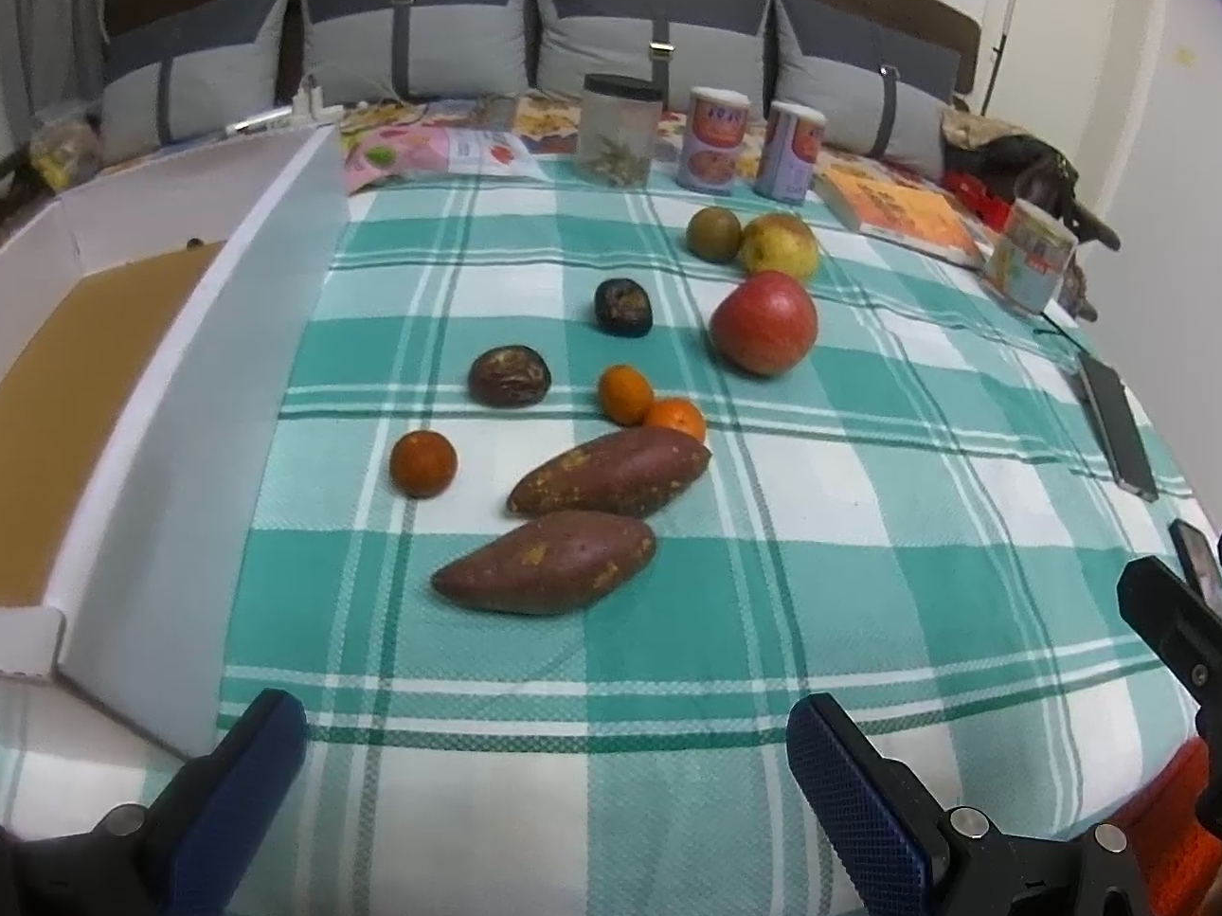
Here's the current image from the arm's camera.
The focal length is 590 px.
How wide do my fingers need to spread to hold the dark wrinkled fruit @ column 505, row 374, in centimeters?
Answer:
About 4.5 centimeters.
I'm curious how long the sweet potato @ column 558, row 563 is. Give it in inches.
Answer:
About 3.0 inches.
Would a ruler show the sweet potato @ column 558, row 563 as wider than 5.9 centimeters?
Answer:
No.
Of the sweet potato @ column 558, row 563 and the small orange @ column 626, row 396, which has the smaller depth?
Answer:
The sweet potato.
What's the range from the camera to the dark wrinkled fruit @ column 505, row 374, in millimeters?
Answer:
About 305 millimeters.
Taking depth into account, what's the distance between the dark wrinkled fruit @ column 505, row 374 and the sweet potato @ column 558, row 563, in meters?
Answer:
About 0.131 meters.
